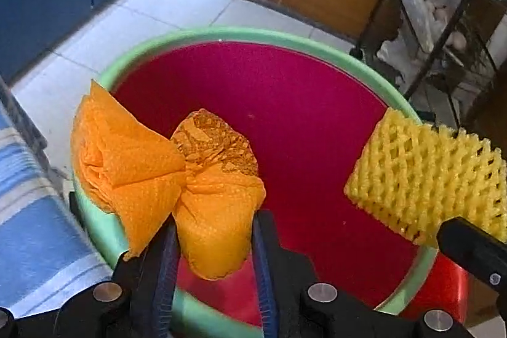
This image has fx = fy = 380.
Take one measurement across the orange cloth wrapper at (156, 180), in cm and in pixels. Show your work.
True size: about 5.9 cm
Endpoints: (72, 157), (257, 209)
Size in pixels = sqrt((257 - 72)^2 + (209 - 157)^2) = 192 px
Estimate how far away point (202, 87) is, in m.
0.319
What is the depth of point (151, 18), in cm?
116.2
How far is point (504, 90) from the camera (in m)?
0.823
